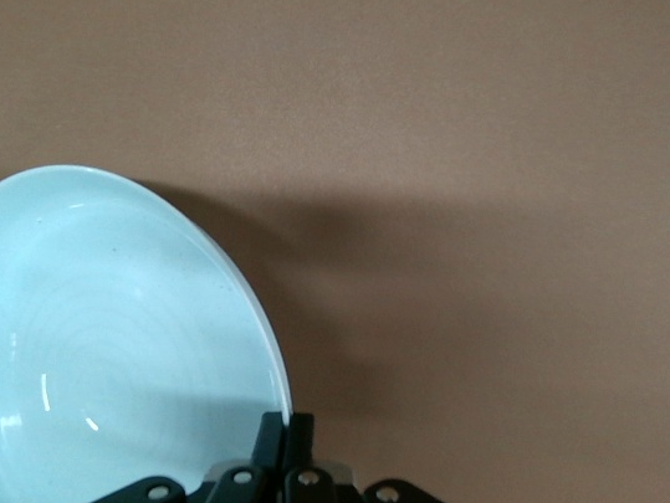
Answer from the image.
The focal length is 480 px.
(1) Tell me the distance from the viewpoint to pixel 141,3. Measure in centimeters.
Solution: roughly 20.0 cm
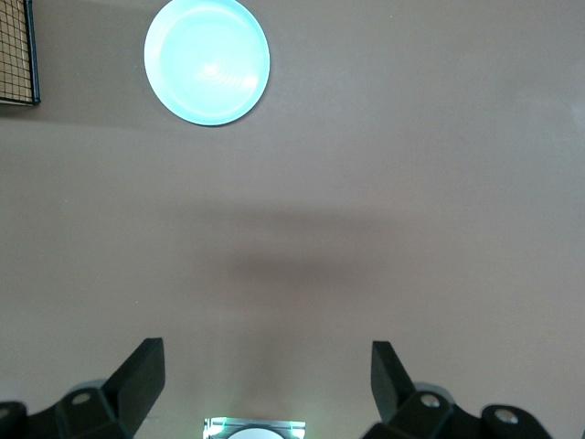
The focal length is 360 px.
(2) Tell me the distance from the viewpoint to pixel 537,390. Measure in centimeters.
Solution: roughly 68.9 cm
